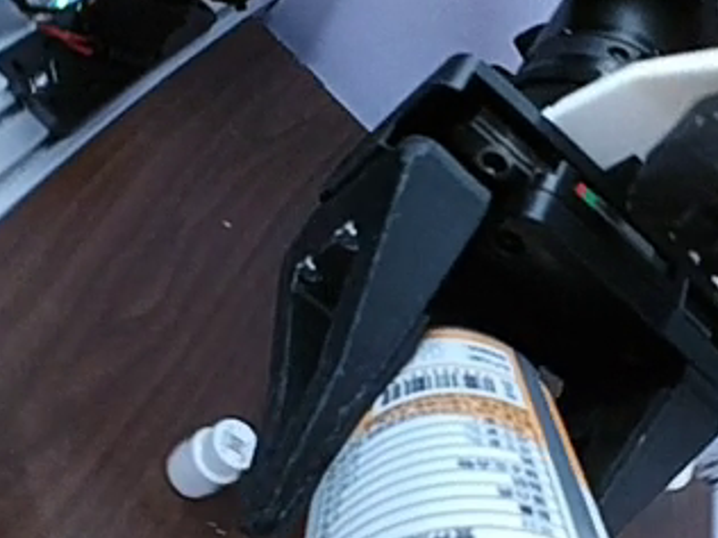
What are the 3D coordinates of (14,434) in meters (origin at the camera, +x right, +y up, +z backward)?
(-0.167, -0.075, -0.340)

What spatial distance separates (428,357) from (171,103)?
0.42 metres

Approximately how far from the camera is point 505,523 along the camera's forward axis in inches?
3.71

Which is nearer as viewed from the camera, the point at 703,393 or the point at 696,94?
the point at 696,94

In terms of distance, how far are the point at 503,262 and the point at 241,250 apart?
0.36 m

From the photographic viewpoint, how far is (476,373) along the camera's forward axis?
5.44 inches

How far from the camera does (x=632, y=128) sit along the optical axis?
154 mm

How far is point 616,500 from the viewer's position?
0.491 ft

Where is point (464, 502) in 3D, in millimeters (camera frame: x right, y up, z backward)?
(14, -31, -99)

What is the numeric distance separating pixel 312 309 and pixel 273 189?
0.39m

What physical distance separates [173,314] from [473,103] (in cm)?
31.6

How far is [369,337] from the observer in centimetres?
13.7

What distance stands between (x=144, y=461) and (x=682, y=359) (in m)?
0.30

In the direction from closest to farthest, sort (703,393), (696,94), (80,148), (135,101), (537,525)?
(537,525)
(696,94)
(703,393)
(80,148)
(135,101)

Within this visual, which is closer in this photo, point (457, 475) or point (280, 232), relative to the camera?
point (457, 475)

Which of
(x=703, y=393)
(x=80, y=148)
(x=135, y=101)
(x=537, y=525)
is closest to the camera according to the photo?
(x=537, y=525)

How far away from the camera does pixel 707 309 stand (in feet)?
0.56

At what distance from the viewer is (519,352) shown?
0.16 m

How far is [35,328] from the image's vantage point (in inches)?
14.77

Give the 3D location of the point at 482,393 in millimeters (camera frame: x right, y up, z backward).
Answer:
(21, -22, -131)

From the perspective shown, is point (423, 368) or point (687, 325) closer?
point (423, 368)

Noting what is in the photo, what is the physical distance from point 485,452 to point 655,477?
2.50 inches

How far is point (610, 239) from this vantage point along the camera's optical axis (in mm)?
158
